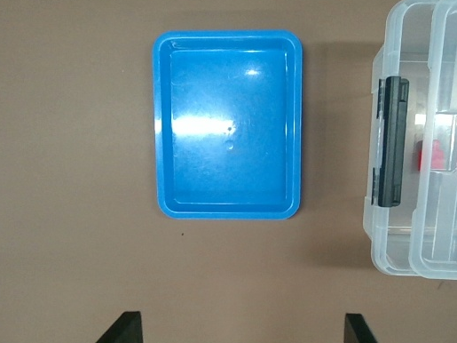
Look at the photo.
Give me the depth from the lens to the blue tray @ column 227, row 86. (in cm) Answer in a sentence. Looking through the camera, the blue tray @ column 227, row 86 is about 63.4 centimeters away.
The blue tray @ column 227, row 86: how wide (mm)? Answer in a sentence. Measured across, the blue tray @ column 227, row 86 comes to 262 millimeters.
